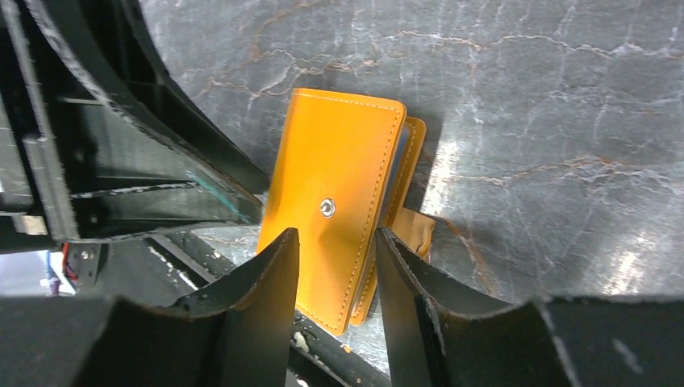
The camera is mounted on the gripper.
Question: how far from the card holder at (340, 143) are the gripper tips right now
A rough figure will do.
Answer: 0.04 meters

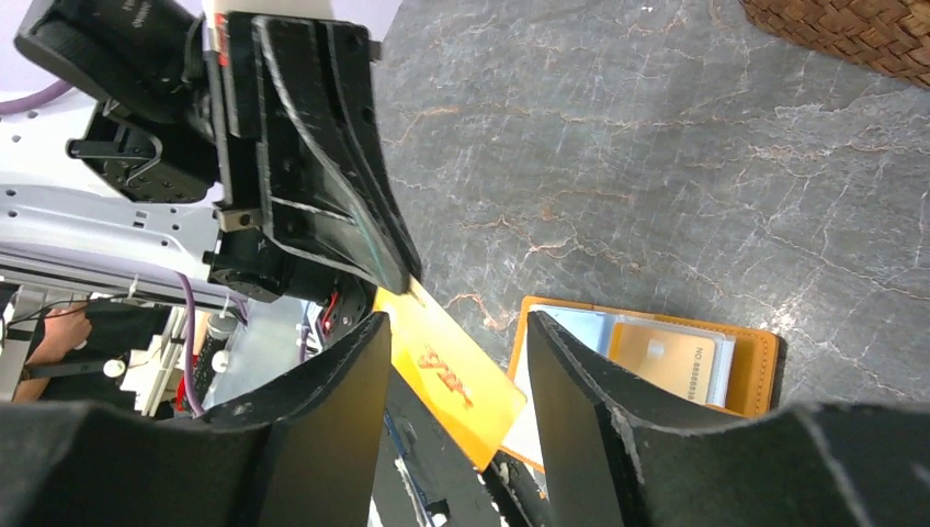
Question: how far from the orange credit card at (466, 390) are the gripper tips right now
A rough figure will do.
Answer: 0.05 meters

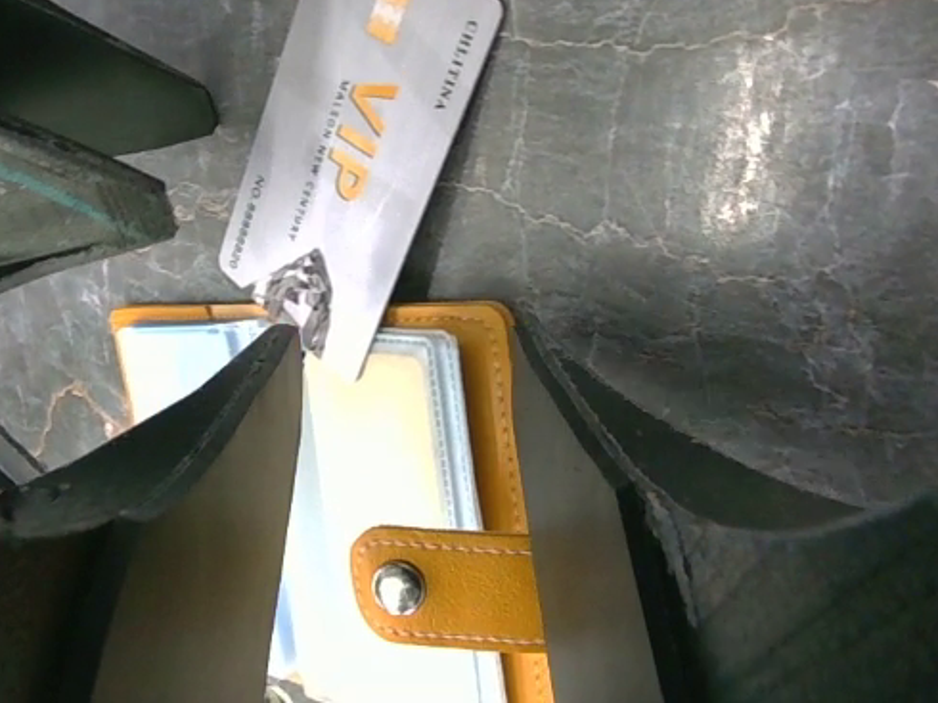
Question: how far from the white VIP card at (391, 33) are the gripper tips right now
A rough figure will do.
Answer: 0.06 meters

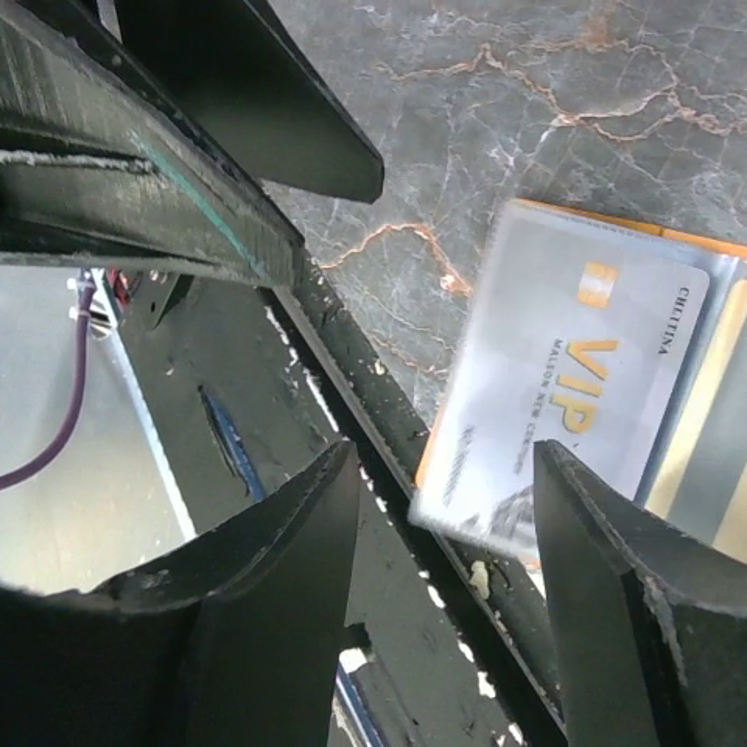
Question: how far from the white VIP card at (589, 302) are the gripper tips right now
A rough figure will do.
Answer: 0.07 meters

